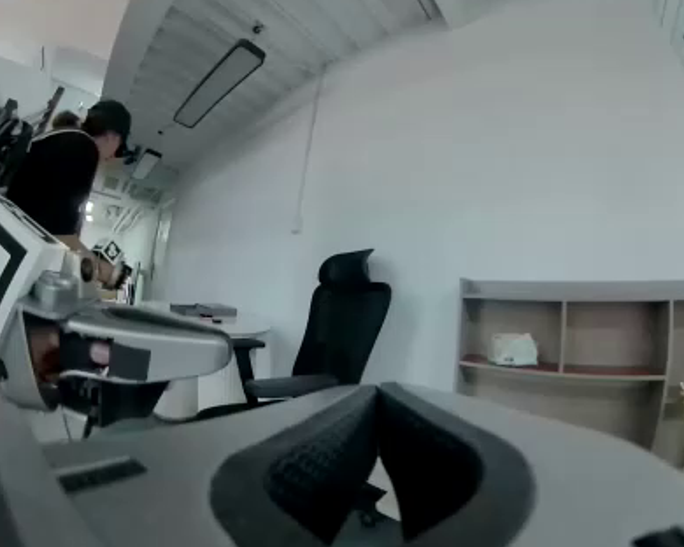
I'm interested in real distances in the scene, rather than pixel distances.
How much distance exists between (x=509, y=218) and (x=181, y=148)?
3818 millimetres

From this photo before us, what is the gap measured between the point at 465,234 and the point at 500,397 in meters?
0.60

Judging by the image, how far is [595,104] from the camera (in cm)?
60.5

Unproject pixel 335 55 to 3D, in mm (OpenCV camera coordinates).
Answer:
(-83, -1591, 1593)

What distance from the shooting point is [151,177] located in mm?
3908

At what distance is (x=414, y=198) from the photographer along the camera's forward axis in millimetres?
1081

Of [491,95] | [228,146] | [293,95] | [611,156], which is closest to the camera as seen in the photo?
[611,156]

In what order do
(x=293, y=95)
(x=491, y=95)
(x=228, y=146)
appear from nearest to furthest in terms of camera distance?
(x=491, y=95)
(x=293, y=95)
(x=228, y=146)

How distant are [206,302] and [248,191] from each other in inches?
41.67

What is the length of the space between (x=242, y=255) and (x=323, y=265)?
0.98 metres

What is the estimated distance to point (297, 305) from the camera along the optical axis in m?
1.48

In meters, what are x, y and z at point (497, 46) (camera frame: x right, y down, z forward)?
(0.707, -1.069, 0.864)

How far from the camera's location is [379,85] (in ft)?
4.27

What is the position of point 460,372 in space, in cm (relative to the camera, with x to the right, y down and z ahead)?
(38.3, 33.4, 80.0)

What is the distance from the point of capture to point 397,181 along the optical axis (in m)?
1.15

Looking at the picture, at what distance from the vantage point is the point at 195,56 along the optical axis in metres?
1.59

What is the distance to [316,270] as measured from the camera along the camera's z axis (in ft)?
4.63

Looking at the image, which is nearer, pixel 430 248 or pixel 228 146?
pixel 430 248

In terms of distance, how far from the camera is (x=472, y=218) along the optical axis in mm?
909

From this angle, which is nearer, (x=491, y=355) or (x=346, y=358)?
(x=491, y=355)

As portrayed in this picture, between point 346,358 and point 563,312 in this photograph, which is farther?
point 346,358

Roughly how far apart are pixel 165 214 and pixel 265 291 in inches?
134.74

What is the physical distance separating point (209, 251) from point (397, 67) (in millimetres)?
2164
